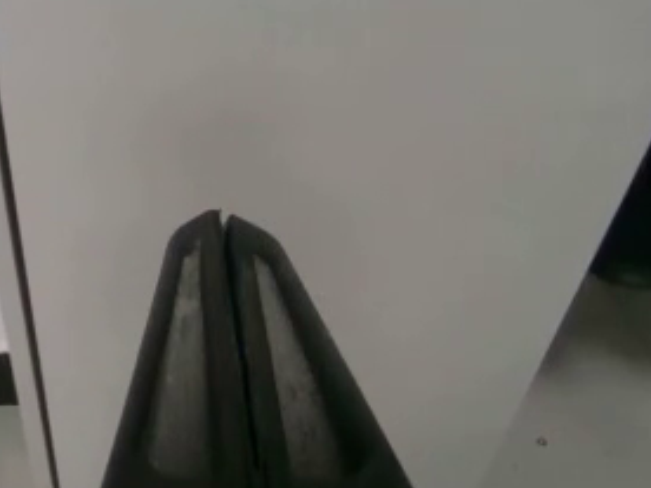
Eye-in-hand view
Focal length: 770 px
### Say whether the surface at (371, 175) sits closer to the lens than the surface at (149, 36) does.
no

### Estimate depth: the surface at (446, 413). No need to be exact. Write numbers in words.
three hundred sixty-eight millimetres

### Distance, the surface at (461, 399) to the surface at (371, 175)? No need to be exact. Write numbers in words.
one hundred forty-two millimetres

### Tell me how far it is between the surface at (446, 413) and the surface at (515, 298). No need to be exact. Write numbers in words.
seventy-three millimetres

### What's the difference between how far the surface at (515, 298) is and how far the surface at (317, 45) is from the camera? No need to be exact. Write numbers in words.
ninety-six millimetres

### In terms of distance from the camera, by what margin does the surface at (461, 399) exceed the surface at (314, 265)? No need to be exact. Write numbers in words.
seventy-nine millimetres

